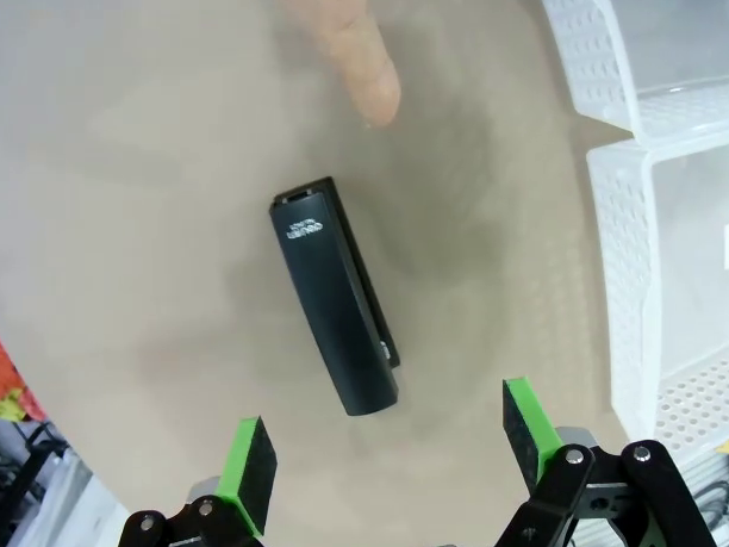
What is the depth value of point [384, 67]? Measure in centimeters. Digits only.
20.0
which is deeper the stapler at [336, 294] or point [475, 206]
point [475, 206]
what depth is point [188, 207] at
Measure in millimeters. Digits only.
227
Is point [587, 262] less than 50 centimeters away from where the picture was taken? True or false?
True.
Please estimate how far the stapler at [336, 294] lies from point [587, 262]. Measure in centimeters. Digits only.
15.5
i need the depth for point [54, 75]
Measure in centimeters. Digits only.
19.3
